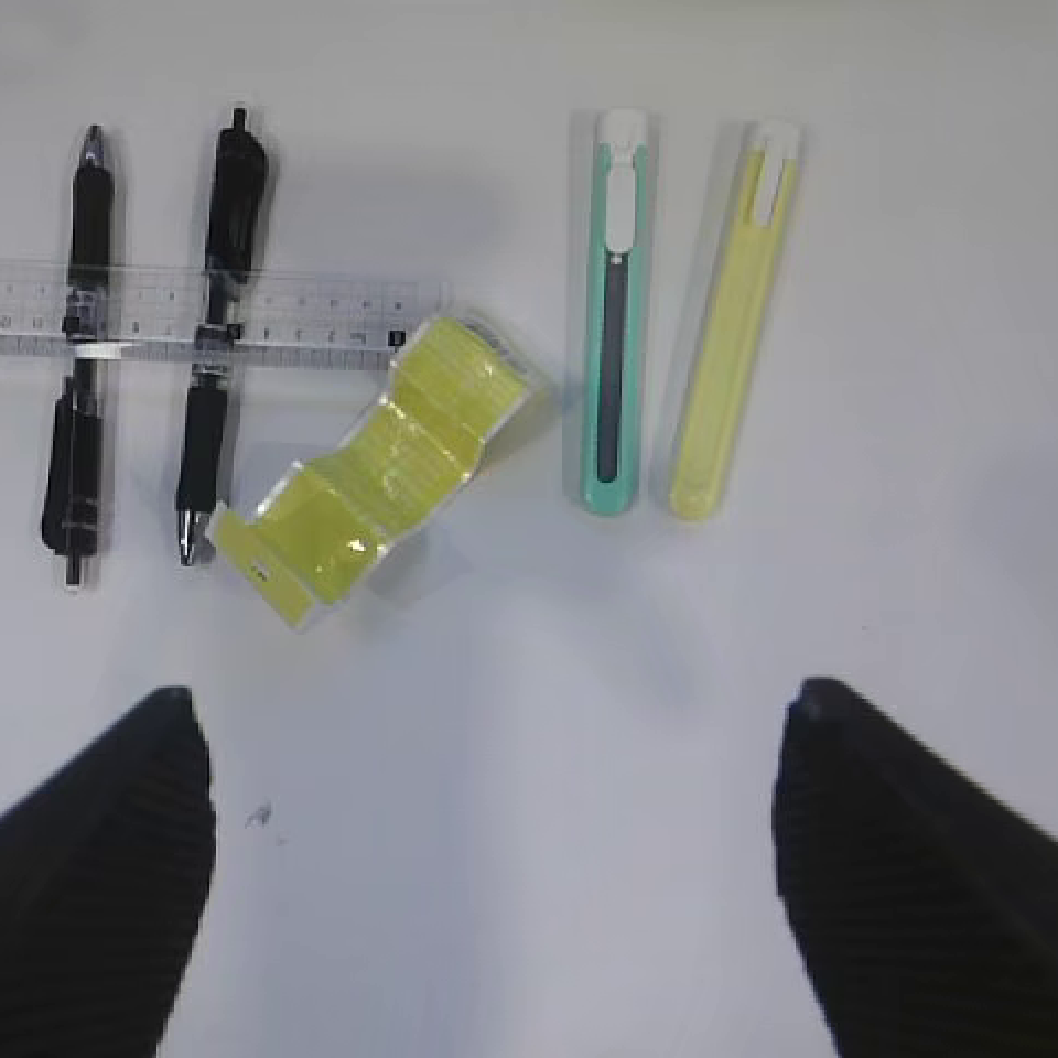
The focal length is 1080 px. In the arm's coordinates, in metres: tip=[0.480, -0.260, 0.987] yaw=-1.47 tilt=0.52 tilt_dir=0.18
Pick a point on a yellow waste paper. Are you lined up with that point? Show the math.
Yellow waste paper: pixel (378, 468)
Spot straight below the gripper: (503, 632)
Gap right in the image ~ -0.038 m
Gap up in the image ~ 0.050 m
Image right, in the arm's axes = (cos(yaw), sin(yaw)) = (cos(-1.47), sin(-1.47)) = (0.101, -0.995)
Image up, in the arm's axes = (-sin(yaw), cos(yaw)) = (0.995, 0.101)
Move = gap right * image right + gap up * image up = -0.038 * (0.101, -0.995) + 0.050 * (0.995, 0.101) = (0.046, 0.043) m
Goal = tip + move = (0.480, -0.260) + (0.046, 0.043) = (0.526, -0.217) m
Distance to move = sqrt(0.046**2 + 0.043**2) = 0.063 m
Lined up (within 0.02 m)? 0.063 >= 0.02, so no
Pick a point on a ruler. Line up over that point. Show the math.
Ruler: pixel (150, 309)
Spot straight below the gripper: (503, 632)
Gap right in the image ~ -0.109 m
Gap up in the image ~ 0.101 m
Image right, in the arm's axes = (cos(yaw), sin(yaw)) = (cos(-1.47), sin(-1.47)) = (0.101, -0.995)
Image up, in the arm's axes = (-sin(yaw), cos(yaw)) = (0.995, 0.101)
Move = gap right * image right + gap up * image up = -0.109 * (0.101, -0.995) + 0.101 * (0.995, 0.101) = (0.089, 0.119) m
Goal = tip + move = (0.480, -0.260) + (0.089, 0.119) = (0.569, -0.141) m
Distance to move = sqrt(0.089**2 + 0.119**2) = 0.149 m
Lined up already (within 0.02 m)? 0.149 >= 0.02, so no
